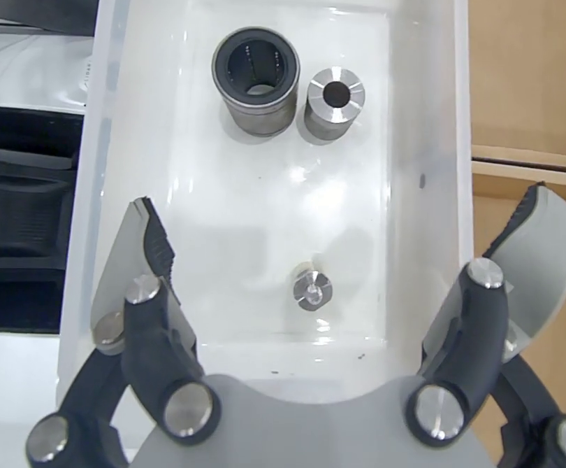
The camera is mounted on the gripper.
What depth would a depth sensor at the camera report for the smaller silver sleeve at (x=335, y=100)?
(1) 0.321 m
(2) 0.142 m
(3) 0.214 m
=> 3
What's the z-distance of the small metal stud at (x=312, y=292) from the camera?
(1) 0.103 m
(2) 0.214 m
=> 2
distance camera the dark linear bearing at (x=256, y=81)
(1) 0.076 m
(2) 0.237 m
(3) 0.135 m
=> 2
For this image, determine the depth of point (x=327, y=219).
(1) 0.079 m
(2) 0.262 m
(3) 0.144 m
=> 2
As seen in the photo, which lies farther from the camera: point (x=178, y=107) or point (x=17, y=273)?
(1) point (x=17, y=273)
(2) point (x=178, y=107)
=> 1
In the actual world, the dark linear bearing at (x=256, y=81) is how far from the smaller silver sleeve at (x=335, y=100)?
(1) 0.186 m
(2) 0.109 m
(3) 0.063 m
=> 3
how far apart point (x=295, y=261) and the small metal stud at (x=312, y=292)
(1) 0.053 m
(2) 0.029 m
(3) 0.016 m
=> 1
